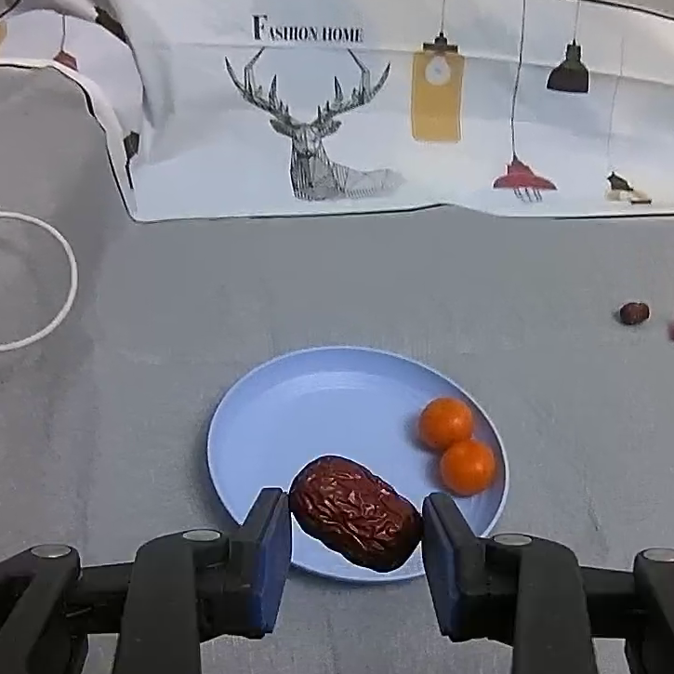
To get the printed deer cloth at 253,90 to the dark brown fruit at 341,506, which way does it have to go in the frame: down or up?
[A] down
[B] up
-> [A] down
To land on the printed deer cloth at 253,90, should the blue plate at 305,405 move up or down on screen?
[A] up
[B] down
-> [A] up
in terms of distance from the camera, is the printed deer cloth at 253,90 farther or closer than the dark brown fruit at 341,506?
[A] farther
[B] closer
-> [A] farther
Relative to the printed deer cloth at 253,90, is the blue plate at 305,405 closer to or farther from the camera?
[A] closer
[B] farther
-> [A] closer
